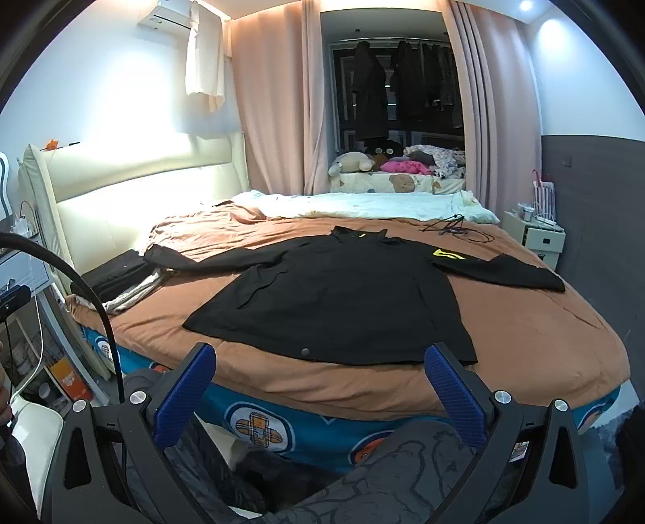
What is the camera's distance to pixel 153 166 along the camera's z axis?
98.3 centimetres

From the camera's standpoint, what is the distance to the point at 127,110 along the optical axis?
0.755 m

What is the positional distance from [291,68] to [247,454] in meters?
2.284

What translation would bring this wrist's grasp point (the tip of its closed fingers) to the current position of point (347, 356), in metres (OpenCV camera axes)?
(0.043, 0.084, 0.216)

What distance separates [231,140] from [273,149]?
421 mm

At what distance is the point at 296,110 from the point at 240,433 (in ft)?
6.593

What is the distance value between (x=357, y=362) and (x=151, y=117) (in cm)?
139.7

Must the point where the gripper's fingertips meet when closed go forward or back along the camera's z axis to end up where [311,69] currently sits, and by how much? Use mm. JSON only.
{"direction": "forward", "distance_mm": 1333}

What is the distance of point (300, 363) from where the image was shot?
35.0cm

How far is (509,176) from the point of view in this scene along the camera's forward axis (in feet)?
4.809

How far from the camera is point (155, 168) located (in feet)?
3.258

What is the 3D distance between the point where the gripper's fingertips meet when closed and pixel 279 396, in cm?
25.6

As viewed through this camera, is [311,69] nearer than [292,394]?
No

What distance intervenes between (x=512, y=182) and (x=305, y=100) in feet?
5.693

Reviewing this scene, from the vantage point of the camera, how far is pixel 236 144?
5.223ft

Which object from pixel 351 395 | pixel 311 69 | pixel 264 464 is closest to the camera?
pixel 351 395

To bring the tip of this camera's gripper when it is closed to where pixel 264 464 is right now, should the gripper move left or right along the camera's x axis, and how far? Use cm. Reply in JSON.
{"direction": "left", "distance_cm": 13.5}

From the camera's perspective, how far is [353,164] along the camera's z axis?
5.926 feet

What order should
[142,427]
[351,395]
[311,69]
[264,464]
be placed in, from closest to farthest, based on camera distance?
[142,427]
[351,395]
[264,464]
[311,69]

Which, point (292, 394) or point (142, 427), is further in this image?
point (292, 394)

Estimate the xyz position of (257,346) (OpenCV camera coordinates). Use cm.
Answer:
(-9.3, 11.8, 38.2)

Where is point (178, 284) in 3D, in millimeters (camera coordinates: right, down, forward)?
(-372, 36, 612)

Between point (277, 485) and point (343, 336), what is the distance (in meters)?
0.453

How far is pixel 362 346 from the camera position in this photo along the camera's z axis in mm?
359

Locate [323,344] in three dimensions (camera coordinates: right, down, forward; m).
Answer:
(0.011, 0.109, 0.370)

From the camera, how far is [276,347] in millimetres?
376
